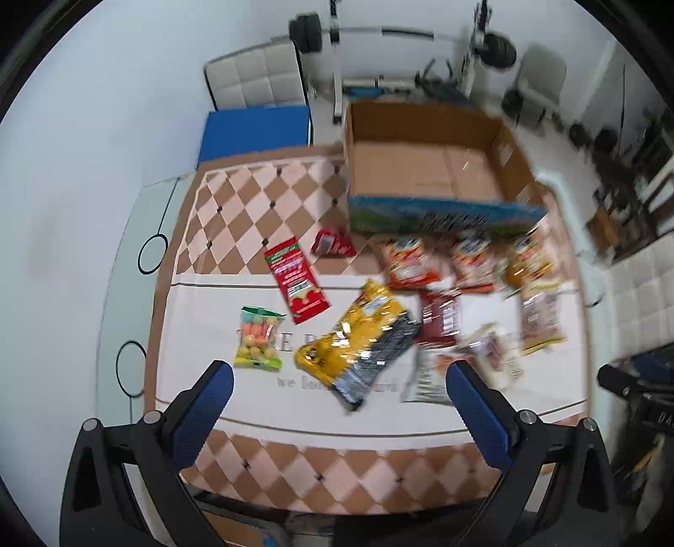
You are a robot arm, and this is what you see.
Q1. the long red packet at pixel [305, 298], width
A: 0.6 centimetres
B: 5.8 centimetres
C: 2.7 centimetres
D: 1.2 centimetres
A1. B

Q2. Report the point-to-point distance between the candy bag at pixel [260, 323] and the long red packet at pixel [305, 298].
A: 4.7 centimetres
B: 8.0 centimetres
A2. B

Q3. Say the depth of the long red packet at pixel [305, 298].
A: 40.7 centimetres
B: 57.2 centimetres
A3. A

